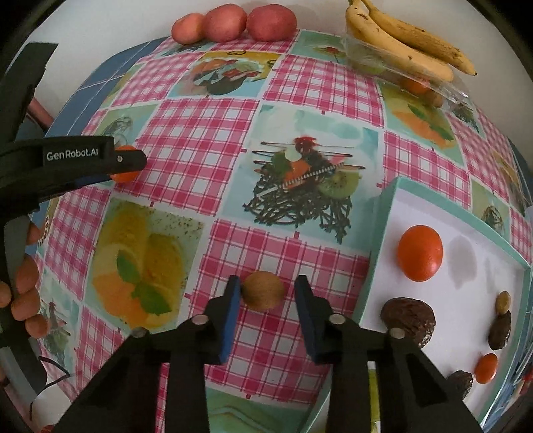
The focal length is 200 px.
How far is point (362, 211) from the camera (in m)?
0.144
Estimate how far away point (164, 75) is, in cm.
20.3
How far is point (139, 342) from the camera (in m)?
0.060
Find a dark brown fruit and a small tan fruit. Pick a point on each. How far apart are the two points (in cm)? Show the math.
Dark brown fruit: at (409, 314), depth ~ 9.9 cm
Small tan fruit: at (263, 290), depth ~ 11.6 cm
Difference in the image plane ~ 9.6 cm
Depth difference = 11.6 - 9.9 = 1.7 cm
Total distance = sqrt(difference in the image plane**2 + depth difference**2) = sqrt(9.6**2 + 1.7**2) = 9.7 cm
